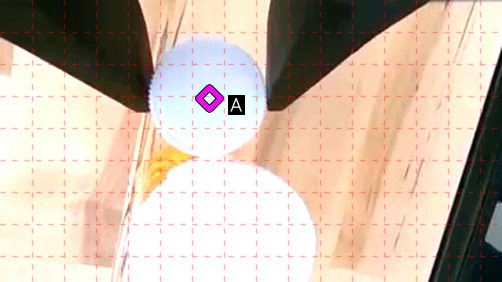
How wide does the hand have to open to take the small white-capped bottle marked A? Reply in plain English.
roughly 0.026 meters
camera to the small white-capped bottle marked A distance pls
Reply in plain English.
The depth is 0.098 meters.
